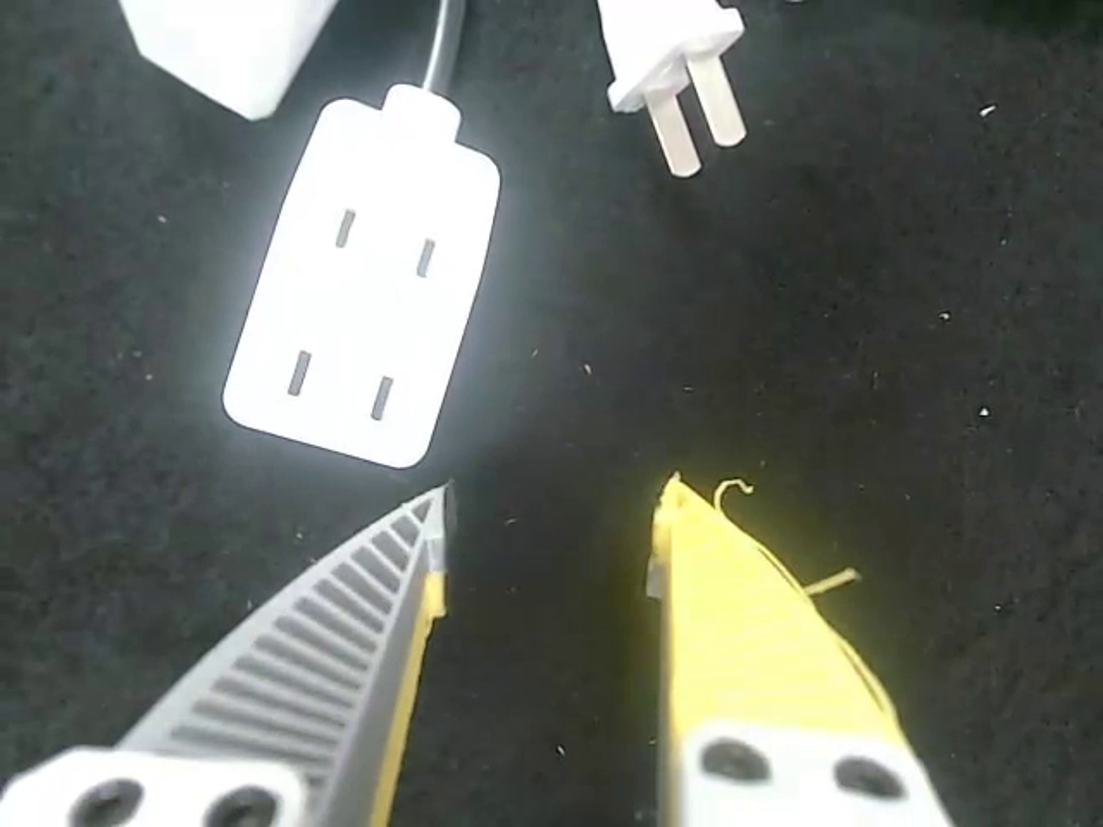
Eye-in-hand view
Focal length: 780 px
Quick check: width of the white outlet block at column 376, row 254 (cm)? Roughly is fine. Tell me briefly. Probably around 3 cm.
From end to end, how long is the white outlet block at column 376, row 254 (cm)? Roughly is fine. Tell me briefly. About 6 cm.
